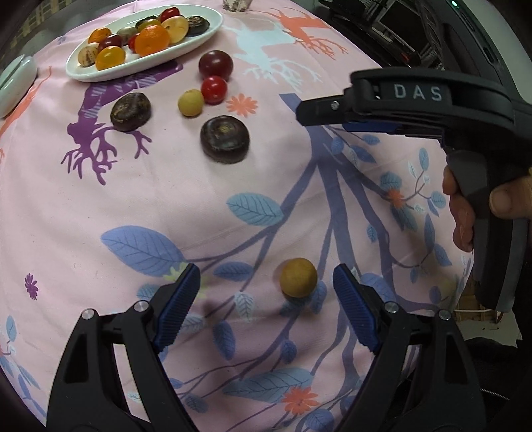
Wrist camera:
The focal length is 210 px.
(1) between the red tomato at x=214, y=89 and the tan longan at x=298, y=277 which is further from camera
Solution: The red tomato.
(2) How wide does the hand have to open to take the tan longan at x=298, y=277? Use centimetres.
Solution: Approximately 2.7 cm.
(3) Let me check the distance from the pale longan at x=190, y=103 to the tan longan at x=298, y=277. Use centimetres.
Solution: Approximately 17.2 cm.
